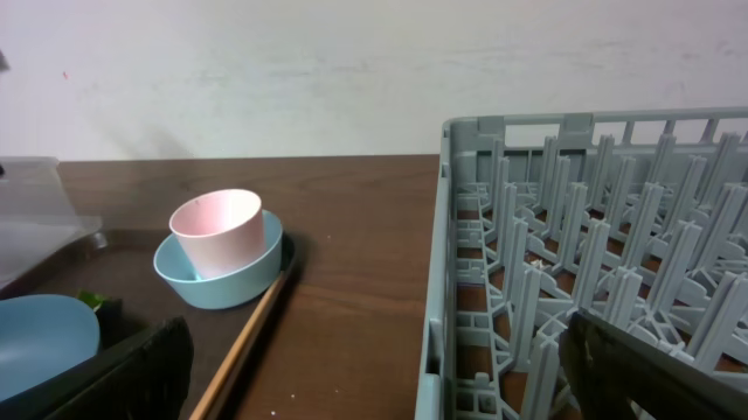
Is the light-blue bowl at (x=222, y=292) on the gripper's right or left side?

Left.

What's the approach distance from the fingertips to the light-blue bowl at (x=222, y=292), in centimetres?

19.0 cm.

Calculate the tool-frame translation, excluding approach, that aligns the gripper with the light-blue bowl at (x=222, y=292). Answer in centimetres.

Left 12.7 cm and down 12.7 cm.

